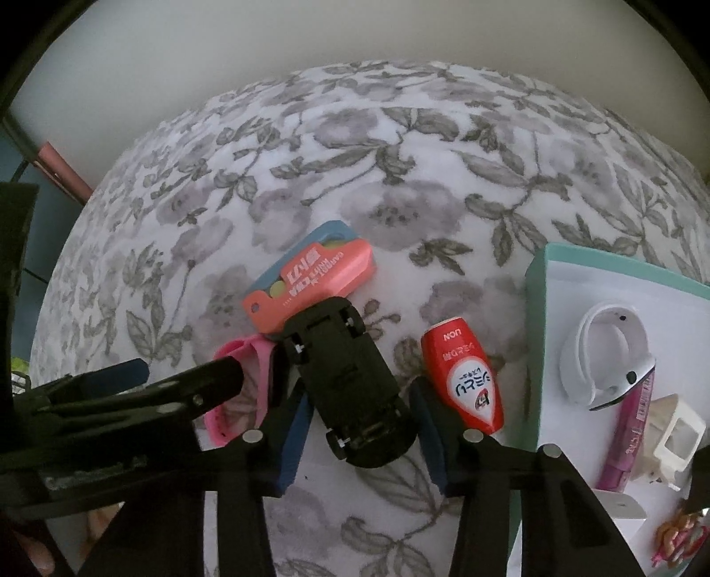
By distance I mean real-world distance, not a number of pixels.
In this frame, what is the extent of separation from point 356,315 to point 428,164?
125 millimetres

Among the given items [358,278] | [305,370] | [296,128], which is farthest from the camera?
[296,128]

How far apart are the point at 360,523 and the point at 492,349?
10.8cm

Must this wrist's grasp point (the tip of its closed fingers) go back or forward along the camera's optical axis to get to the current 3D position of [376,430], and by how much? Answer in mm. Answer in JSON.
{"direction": "back", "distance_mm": 28}

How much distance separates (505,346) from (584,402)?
0.052m

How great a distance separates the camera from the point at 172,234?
0.200 meters

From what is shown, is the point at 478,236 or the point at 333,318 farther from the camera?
the point at 478,236

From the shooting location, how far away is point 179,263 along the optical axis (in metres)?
0.184

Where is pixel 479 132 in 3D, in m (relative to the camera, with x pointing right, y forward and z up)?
(0.093, 0.163, 0.139)

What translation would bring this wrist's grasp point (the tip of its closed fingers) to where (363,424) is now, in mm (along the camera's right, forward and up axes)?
(0, -27, -8)

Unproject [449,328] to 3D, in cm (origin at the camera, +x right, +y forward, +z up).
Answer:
(3.7, 11.0, -0.7)

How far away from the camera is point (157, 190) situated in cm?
24.8

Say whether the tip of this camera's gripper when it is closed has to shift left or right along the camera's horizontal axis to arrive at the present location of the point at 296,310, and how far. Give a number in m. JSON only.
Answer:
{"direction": "left", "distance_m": 0.031}

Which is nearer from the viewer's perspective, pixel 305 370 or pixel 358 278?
pixel 305 370

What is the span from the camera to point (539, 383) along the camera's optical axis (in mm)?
87

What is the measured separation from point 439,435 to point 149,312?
0.733 ft

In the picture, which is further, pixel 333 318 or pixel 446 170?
pixel 446 170

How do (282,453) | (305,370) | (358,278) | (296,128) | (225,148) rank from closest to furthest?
1. (282,453)
2. (305,370)
3. (358,278)
4. (296,128)
5. (225,148)

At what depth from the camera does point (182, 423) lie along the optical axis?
6.3cm

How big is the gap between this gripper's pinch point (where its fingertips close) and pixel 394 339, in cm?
2.8

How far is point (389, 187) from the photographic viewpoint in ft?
0.539

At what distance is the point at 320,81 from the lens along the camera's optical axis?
253mm

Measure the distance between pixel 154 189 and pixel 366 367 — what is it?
1.166 ft

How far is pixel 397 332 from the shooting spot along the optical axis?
0.439ft

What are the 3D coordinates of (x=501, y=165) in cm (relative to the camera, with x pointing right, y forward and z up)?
(10.0, 15.4, 10.4)

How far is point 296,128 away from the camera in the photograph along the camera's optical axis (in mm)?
212

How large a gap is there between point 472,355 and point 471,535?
7.5cm
